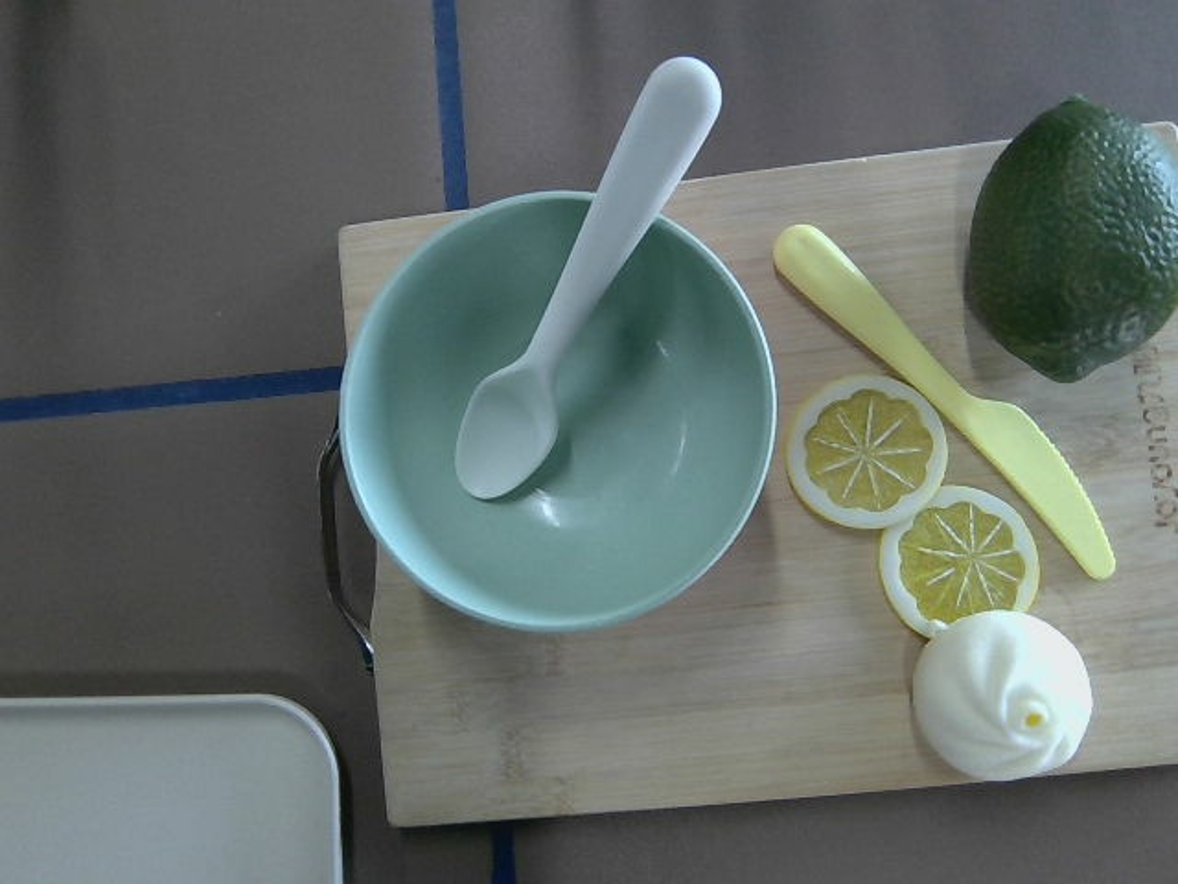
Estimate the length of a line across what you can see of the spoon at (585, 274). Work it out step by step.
True size ≈ 16.0 cm
Edge pixels: (475, 495), (693, 59)
Apparent size = √((693 - 475)² + (495 - 59)²) = 487 px
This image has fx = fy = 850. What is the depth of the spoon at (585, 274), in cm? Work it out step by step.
Distance from the camera = focal length × true size / apparent size = 850 × 16.0 / 487 = 27.9 cm
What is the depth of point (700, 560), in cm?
25.1
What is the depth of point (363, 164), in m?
0.360
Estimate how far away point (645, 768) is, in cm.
32.3
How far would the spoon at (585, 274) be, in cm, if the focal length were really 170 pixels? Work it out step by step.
Distance from the camera = focal length × true size / apparent size = 170 × 16.0 / 487 = 5.6 cm
